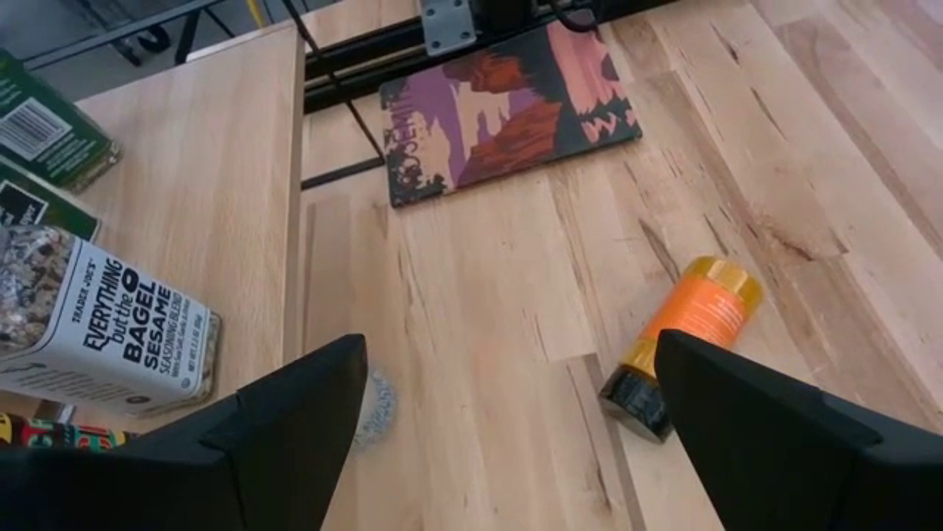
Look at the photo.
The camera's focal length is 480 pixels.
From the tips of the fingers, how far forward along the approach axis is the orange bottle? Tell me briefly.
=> Roughly 15.6cm.
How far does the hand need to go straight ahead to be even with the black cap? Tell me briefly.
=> 12.8cm in the pointing direction.
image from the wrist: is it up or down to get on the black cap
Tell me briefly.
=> Down, toward the black cap.
